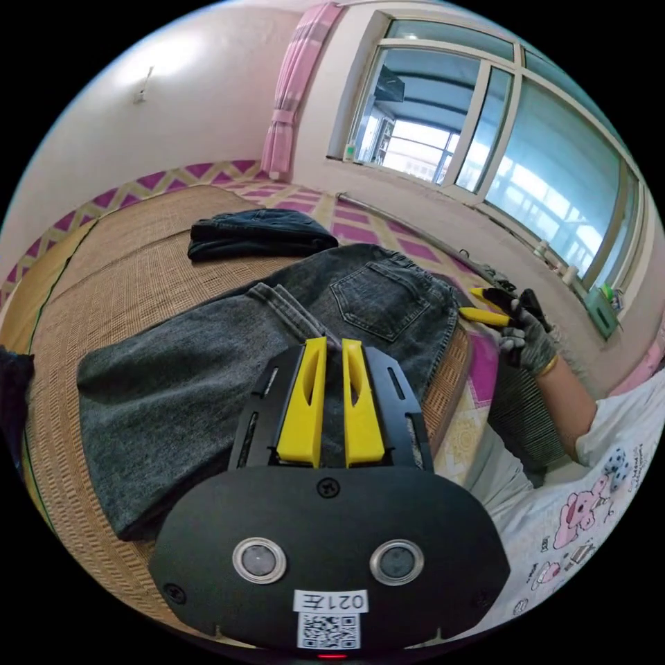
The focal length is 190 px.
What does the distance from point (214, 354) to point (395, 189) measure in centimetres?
137.4

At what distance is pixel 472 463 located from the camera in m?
0.226

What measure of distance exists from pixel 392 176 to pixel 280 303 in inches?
50.74

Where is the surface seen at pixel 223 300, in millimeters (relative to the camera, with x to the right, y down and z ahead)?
(-176, -61, 277)

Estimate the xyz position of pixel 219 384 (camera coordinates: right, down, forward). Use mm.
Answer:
(-131, 53, 197)

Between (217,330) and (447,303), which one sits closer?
(217,330)

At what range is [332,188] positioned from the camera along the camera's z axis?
126.7 cm

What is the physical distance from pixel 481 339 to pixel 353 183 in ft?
4.448

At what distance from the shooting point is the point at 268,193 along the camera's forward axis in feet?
3.457

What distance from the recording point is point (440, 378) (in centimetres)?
32.5

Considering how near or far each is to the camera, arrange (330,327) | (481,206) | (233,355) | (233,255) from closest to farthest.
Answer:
(233,355) → (330,327) → (233,255) → (481,206)

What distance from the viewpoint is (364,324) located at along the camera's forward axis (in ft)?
1.083

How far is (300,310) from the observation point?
305 mm

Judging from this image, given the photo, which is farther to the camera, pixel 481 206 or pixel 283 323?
pixel 481 206

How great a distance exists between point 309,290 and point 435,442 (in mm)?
339

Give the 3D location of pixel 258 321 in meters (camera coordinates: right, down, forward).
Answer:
(-0.114, -0.025, 0.279)

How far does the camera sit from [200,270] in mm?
375

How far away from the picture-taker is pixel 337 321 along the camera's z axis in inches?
12.98

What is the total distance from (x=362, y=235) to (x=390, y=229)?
0.970ft

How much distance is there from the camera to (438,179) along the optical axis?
0.902 meters

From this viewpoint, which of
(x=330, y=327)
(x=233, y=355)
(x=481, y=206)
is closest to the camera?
(x=233, y=355)

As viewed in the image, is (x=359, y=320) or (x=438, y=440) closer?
(x=438, y=440)

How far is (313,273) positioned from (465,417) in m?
0.407
